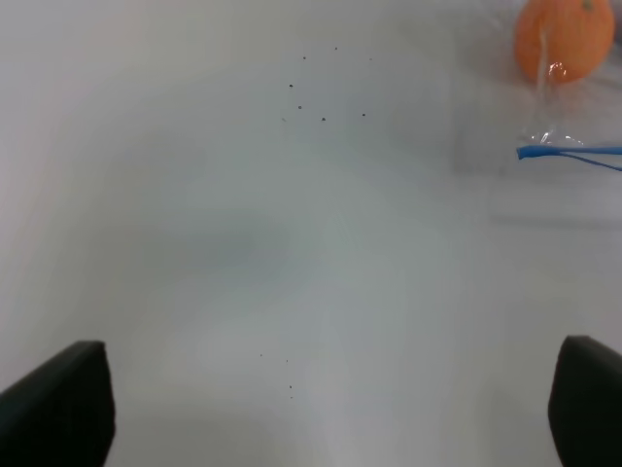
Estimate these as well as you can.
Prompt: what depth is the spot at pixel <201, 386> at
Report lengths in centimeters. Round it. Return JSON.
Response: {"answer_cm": 31}

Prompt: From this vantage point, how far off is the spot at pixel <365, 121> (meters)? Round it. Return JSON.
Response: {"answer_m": 0.44}

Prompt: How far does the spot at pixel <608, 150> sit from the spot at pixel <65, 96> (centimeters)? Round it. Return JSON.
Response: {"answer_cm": 41}

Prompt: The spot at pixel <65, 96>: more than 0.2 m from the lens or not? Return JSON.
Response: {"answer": true}

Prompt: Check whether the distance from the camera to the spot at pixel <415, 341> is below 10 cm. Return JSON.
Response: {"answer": false}

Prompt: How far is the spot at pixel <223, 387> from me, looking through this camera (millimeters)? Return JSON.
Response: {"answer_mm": 313}

